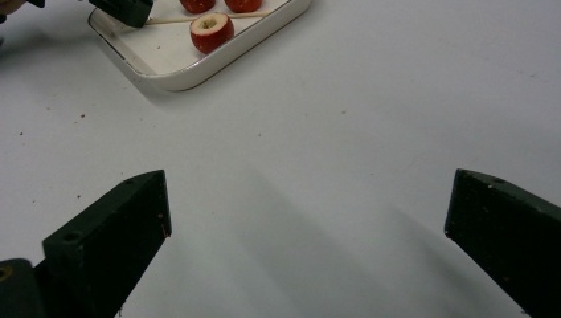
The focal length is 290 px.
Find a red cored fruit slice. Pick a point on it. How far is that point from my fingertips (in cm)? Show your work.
Where the fingertips would meet: at (302, 175), depth ≈ 11.2 cm
Red cored fruit slice: at (213, 25), depth ≈ 19.7 cm
Ahead = object depth - fingertip depth = 19.7 - 11.2 = 8.5 cm
Right of the fingertips ≈ -5.4 cm
Down from the fingertips ≈ -9.8 cm
Total distance = √(ahead² + right² + down²) = √(8.5² + (-5.4)² + (-9.8)²) = 14.1 cm
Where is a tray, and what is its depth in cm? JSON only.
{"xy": [155, 49], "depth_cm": 21.8}
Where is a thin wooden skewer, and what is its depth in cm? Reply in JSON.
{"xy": [152, 21], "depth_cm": 24.4}
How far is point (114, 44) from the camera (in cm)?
23.5
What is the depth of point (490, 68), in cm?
15.3
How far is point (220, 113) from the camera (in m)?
0.171
